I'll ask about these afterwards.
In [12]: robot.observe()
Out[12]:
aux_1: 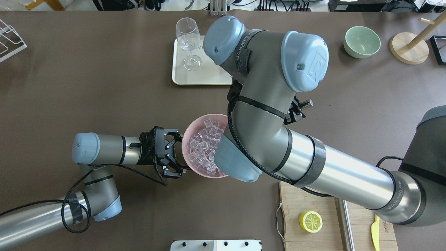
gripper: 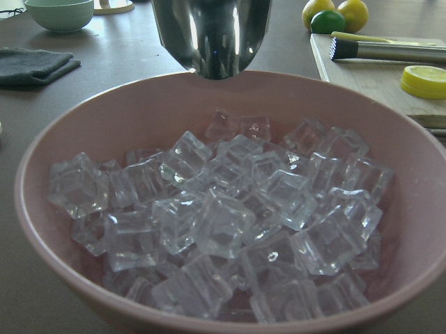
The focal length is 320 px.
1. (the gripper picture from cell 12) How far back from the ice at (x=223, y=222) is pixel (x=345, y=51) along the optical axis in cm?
32.5
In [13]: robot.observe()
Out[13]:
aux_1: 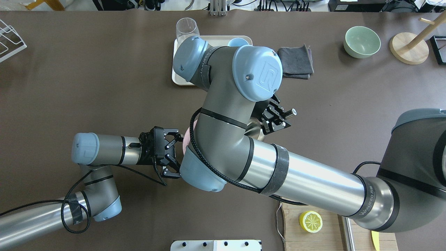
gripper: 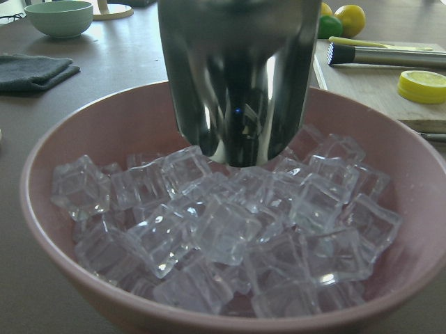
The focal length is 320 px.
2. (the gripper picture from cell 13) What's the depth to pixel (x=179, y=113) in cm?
17.7
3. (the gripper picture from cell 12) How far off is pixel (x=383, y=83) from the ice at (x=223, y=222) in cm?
37.1
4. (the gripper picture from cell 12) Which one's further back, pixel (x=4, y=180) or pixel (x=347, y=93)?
pixel (x=4, y=180)
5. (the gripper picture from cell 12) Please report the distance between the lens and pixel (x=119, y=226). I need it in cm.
16.3
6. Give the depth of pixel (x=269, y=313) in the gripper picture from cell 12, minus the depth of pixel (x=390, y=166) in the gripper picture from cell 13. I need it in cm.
-7.5
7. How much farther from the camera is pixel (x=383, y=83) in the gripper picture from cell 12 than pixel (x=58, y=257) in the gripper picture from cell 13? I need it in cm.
32.7
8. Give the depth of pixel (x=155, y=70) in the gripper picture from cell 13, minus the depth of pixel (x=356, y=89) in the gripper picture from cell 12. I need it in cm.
11.6
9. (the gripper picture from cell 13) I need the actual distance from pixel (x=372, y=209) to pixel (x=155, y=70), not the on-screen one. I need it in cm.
44.4
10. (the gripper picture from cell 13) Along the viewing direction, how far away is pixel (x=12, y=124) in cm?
37.9
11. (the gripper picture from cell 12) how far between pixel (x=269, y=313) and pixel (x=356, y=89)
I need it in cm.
36.1
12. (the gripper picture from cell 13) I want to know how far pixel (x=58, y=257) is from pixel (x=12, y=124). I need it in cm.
34.9
